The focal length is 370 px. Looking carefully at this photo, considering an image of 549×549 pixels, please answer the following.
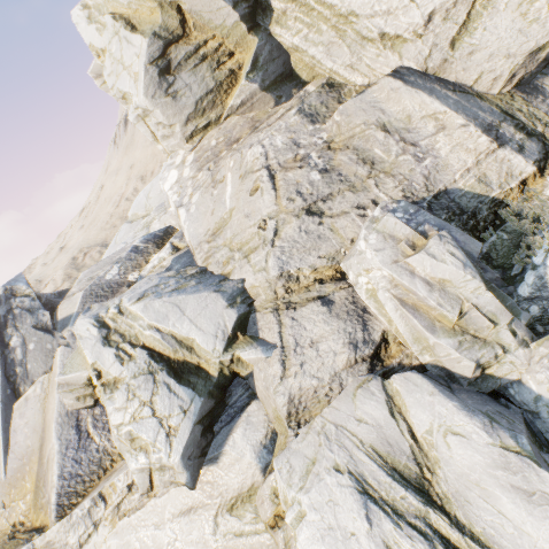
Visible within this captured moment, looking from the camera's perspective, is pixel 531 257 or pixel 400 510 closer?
pixel 400 510

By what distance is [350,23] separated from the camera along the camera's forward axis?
11091mm

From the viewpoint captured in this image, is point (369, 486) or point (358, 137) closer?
point (369, 486)

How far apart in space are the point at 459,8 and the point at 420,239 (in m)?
7.59

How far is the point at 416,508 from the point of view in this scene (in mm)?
6226

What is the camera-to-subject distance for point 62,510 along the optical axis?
9932mm

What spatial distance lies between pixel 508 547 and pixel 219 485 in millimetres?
5614

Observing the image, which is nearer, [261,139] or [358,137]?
[358,137]

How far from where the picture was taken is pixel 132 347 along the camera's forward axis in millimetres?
10042

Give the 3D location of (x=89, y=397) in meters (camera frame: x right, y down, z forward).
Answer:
(-5.22, 3.43, 11.18)

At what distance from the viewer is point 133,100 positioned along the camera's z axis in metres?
14.6

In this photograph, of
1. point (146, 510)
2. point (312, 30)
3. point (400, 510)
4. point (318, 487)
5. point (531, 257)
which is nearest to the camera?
point (400, 510)

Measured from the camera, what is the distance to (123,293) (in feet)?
40.6

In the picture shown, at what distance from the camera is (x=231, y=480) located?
8.61 metres

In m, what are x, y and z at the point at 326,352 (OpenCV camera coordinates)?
(1.22, 1.74, 8.57)

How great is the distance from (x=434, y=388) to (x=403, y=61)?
985 cm

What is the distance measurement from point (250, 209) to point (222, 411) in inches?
225

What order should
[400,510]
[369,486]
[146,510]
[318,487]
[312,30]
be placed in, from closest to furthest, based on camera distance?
[400,510] → [369,486] → [318,487] → [146,510] → [312,30]

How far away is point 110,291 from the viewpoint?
1356cm

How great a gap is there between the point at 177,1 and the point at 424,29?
866cm

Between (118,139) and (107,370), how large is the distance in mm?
56567

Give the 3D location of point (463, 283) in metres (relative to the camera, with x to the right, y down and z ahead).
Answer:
(3.74, 0.15, 7.06)

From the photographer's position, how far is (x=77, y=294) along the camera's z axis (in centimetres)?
1398
